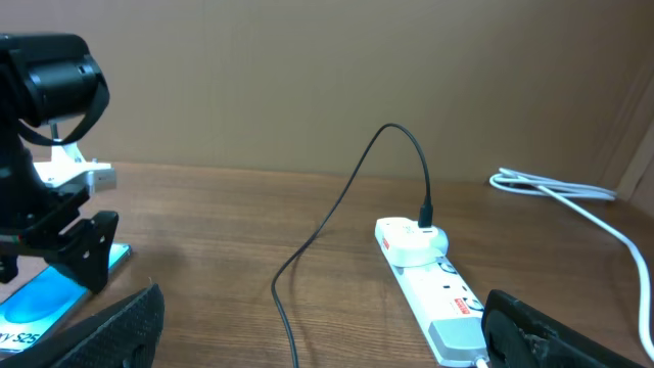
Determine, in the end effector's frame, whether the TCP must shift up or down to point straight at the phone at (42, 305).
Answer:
Down
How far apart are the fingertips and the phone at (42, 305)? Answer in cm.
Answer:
Approx. 34.3 centimeters
